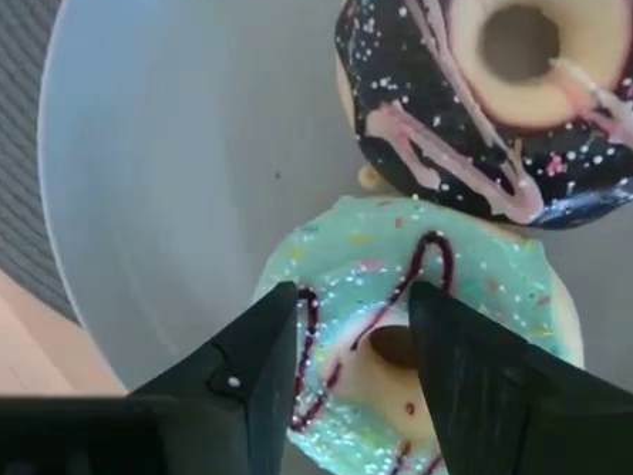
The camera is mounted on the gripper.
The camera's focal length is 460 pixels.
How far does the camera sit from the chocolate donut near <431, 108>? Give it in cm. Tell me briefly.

The chocolate donut near <431, 108> has a depth from the camera of 9.8 cm.

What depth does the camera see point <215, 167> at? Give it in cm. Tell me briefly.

The range from the camera to point <215, 167> is 14.3 cm.

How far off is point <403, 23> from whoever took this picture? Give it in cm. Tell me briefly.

In this image, the depth of point <403, 23> is roughly 9.6 cm.

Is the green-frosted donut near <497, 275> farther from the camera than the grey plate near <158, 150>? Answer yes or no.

No.

